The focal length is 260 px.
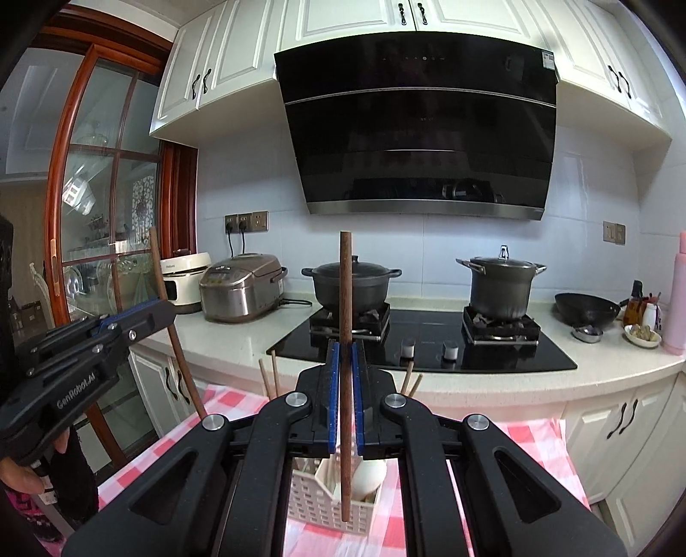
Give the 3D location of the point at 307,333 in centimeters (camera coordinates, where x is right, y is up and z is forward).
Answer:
(-10.9, -14.8, 76.4)

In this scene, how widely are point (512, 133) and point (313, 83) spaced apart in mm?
652

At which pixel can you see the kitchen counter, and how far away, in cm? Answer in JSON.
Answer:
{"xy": [240, 343], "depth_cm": 70.3}

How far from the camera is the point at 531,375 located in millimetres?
460

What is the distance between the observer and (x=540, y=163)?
64.1 cm

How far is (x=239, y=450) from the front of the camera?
0.207 feet

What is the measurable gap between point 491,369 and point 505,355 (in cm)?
9.0

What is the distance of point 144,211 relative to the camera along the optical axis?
3.555 feet

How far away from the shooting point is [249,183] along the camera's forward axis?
45.21 inches

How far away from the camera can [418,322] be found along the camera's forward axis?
846mm

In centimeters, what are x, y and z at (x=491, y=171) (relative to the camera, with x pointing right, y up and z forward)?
(48.8, 37.3, 72.6)

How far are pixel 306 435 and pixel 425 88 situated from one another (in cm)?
86.4

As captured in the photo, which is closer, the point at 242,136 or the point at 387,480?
the point at 387,480

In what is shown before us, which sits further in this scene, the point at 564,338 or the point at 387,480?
the point at 564,338

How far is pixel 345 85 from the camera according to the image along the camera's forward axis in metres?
0.649

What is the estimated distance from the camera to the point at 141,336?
0.410 ft

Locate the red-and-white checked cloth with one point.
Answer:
(550, 457)

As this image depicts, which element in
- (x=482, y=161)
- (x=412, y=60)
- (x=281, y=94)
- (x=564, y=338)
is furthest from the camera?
(x=281, y=94)

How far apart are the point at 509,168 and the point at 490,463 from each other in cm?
93.0
